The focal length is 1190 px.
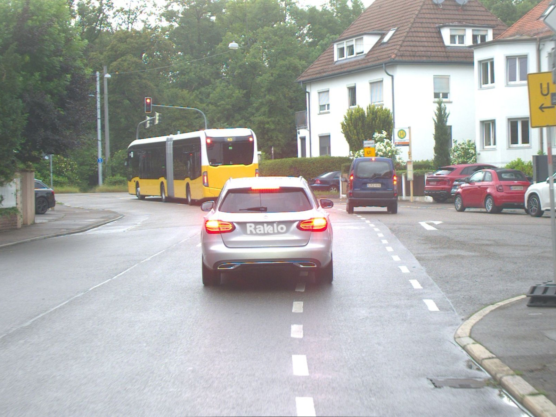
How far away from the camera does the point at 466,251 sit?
72.8 ft

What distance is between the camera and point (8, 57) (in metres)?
33.2

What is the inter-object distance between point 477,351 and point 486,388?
4.69 ft

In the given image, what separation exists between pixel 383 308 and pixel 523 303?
1.71 m

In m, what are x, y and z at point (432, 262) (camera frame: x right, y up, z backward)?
(2.57, -0.89, -19.84)

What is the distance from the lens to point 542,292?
16.0 metres

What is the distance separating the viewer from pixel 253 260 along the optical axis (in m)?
14.8

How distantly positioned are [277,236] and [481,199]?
27.2 m

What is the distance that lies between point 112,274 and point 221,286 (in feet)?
14.3

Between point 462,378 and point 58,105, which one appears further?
point 58,105

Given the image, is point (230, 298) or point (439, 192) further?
point (439, 192)

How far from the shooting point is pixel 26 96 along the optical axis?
108 feet

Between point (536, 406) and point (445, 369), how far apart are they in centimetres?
204

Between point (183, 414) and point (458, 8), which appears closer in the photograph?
point (183, 414)

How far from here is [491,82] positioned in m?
60.6

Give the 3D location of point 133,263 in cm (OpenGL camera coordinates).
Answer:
(-254, -96, -2098)

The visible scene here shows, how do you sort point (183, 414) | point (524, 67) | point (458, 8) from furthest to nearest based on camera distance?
point (458, 8) > point (524, 67) > point (183, 414)

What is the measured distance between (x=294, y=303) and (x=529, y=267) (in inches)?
207

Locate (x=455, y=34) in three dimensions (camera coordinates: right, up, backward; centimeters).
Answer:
(1032, 1005, -6932)

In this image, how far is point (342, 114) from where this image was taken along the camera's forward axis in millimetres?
75906

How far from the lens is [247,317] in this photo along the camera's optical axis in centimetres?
1326

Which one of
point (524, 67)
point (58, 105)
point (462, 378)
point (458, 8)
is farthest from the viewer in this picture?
point (458, 8)

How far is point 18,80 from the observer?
33.2 meters
